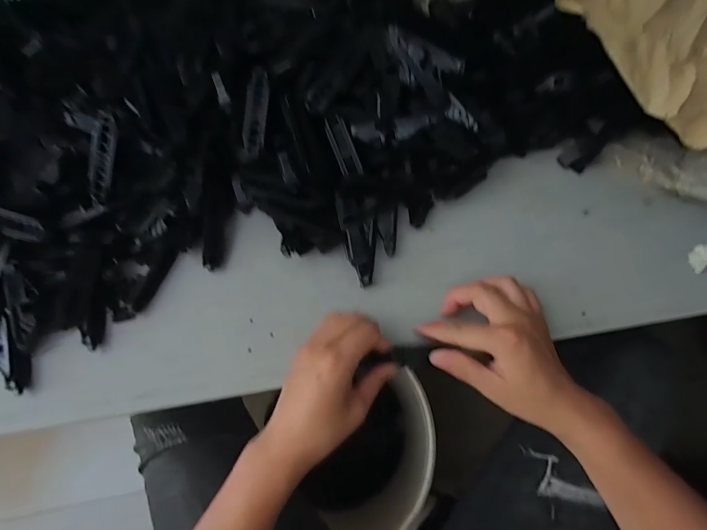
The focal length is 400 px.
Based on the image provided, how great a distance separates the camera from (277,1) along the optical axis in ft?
1.256

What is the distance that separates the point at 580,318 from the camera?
1.194 ft

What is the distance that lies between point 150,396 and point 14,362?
0.391 ft

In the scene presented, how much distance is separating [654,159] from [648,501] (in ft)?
1.072

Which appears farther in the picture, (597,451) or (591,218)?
(591,218)

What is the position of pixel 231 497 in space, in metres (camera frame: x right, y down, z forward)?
(-0.089, 0.168, 0.285)

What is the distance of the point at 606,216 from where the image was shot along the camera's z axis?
0.399 m

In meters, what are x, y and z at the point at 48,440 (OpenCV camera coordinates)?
(-0.730, 0.420, 0.948)

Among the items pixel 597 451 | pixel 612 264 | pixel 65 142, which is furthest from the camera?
pixel 612 264

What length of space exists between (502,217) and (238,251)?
261 millimetres

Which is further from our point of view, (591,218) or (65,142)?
(591,218)

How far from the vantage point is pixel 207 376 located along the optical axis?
1.170 ft

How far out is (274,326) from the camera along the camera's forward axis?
37.0 cm

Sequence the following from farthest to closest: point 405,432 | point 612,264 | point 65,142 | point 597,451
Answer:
point 405,432, point 612,264, point 65,142, point 597,451

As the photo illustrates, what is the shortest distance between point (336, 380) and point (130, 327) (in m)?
0.213

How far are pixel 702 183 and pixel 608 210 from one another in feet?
0.294

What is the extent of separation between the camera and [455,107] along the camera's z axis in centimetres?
38.6

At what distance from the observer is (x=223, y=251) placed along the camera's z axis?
0.389 metres

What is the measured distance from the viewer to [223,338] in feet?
1.204

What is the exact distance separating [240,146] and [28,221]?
0.189m

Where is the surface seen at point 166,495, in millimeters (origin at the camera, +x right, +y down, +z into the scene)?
(-202, 250, 427)

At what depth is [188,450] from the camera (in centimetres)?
43.3

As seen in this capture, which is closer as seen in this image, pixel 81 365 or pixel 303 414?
pixel 303 414
